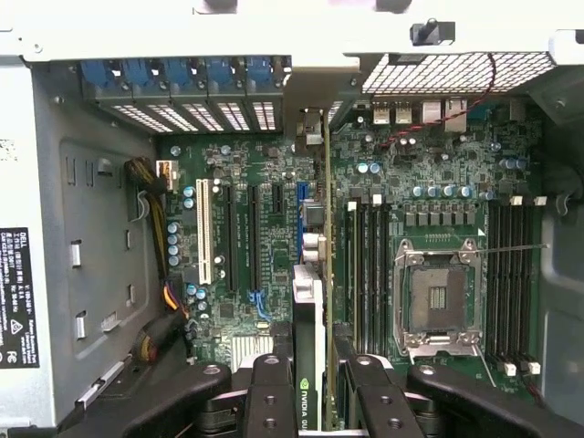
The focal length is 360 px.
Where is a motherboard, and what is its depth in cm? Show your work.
Pixel: (436, 205)
Edges: (168, 237), (536, 251)
Span in the image = √((536 − 168)² + (251 − 237)²) = 368 px
True span ≈ 31.4 cm
Distance from the camera = focal length × true span / span in the image = 360 × 31.4 / 368 = 30.7 cm
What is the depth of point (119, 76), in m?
0.187
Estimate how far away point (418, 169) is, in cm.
30.3
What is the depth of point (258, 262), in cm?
29.8
